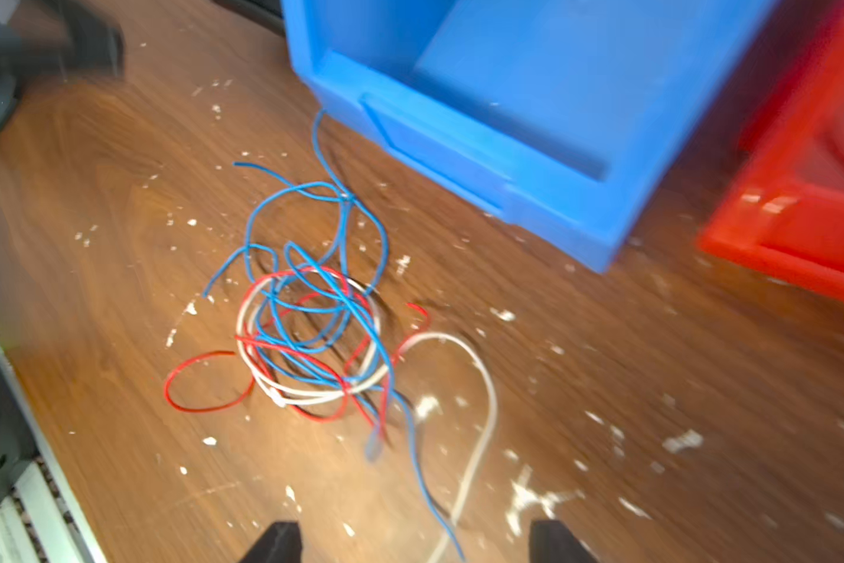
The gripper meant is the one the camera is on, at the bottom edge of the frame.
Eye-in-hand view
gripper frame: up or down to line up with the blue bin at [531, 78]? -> Go up.
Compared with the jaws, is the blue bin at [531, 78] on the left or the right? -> For the blue bin at [531, 78], it's right.
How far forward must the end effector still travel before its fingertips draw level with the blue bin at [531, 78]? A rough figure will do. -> 17 centimetres in the pointing direction.
